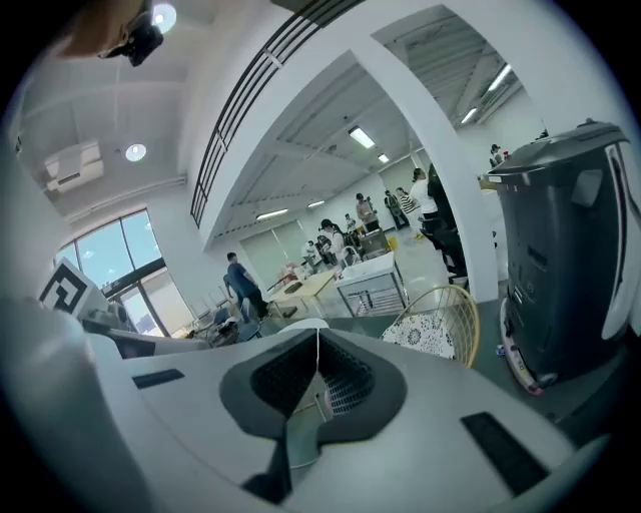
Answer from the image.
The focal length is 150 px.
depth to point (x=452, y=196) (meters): 0.79
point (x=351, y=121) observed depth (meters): 1.95
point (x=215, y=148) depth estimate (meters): 2.11
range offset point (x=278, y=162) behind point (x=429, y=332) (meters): 1.83
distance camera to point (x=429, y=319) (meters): 0.57
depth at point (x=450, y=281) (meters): 1.63
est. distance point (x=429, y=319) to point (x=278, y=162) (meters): 2.89
